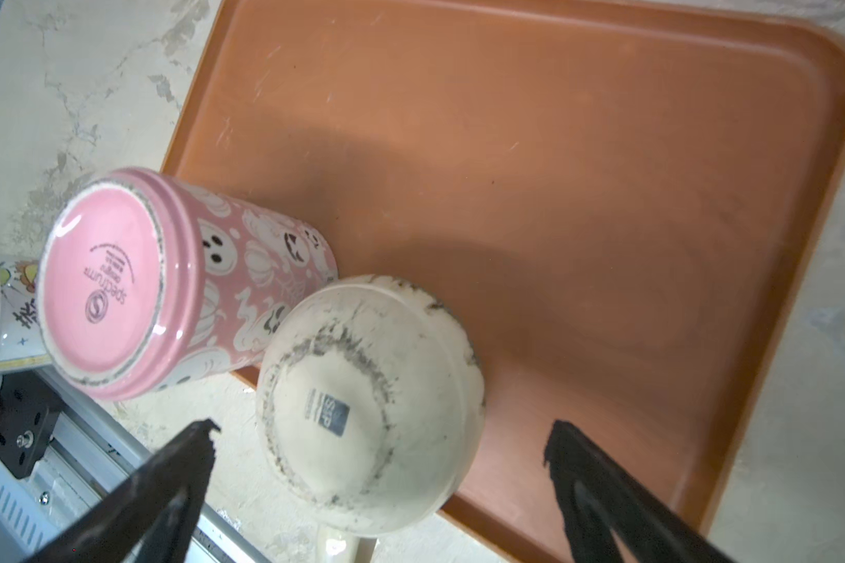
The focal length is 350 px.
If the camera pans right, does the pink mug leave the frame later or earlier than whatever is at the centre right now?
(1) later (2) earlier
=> 2
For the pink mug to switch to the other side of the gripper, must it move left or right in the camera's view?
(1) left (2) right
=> 2
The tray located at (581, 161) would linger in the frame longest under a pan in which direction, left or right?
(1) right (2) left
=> 1
